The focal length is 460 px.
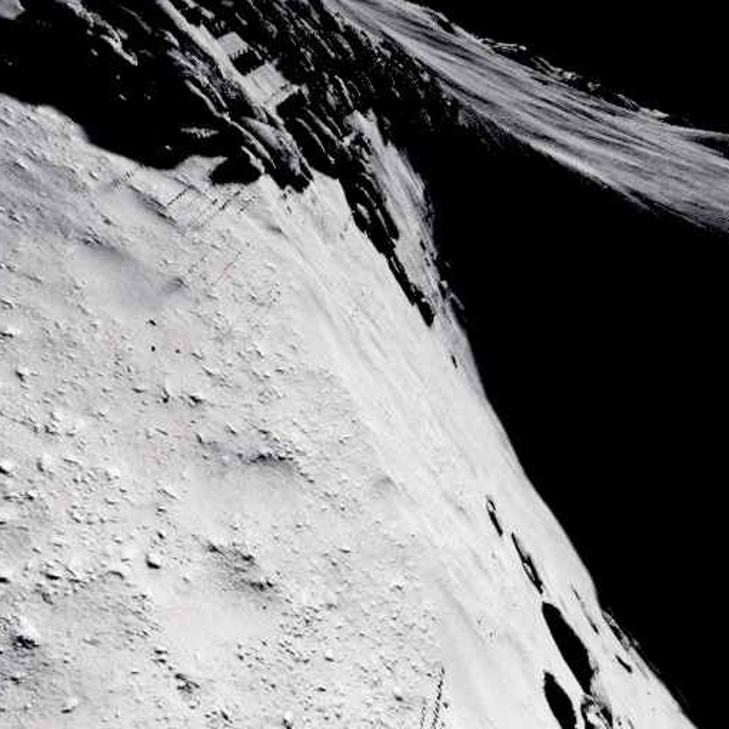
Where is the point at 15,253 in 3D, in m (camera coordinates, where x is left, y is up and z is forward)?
(2.81, 0.90, 3.71)

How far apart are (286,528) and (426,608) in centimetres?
160

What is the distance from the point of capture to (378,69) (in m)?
24.3

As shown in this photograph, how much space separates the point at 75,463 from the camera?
299 centimetres

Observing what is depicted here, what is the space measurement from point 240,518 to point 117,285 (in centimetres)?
240

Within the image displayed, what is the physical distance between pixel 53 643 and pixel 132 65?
7015 mm

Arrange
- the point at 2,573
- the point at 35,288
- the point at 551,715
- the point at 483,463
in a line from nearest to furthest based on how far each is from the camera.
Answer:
the point at 2,573 → the point at 35,288 → the point at 551,715 → the point at 483,463

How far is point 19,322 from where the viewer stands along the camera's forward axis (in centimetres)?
339

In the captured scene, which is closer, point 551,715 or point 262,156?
point 551,715

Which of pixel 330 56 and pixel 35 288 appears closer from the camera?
pixel 35 288

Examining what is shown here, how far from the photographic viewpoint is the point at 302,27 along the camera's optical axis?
683 inches

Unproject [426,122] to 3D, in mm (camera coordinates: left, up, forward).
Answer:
(-3984, 15507, 28663)

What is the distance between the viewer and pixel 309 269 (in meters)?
7.33

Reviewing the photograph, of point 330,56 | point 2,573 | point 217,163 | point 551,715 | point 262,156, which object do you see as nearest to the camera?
point 2,573

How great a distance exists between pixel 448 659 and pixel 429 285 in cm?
1754

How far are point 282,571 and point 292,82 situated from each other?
1581 cm

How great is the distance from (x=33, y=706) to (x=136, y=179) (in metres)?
5.12

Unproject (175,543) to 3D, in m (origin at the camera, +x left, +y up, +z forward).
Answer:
(1.25, -1.18, 3.10)

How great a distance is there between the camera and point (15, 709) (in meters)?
2.03

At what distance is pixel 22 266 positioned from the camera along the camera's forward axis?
3.69 metres

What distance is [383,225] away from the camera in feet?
49.7

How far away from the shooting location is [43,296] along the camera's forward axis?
3649 millimetres
